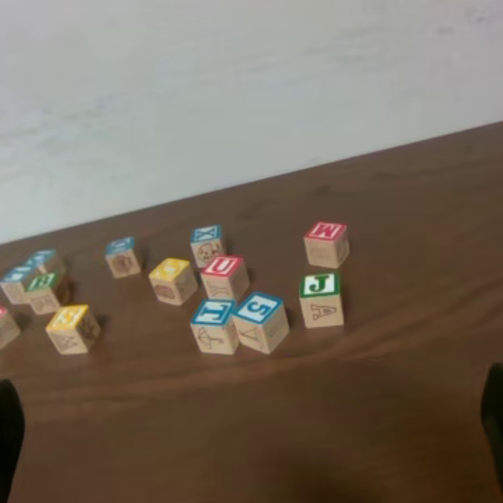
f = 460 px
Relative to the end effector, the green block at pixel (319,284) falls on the right.
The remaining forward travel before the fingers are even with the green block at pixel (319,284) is 23.7 centimeters.
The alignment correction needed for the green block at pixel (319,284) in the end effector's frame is 5.8 centimeters to the right and 9.9 centimeters down.
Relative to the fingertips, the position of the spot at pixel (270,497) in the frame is lower.
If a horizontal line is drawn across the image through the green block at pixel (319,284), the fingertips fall below it.
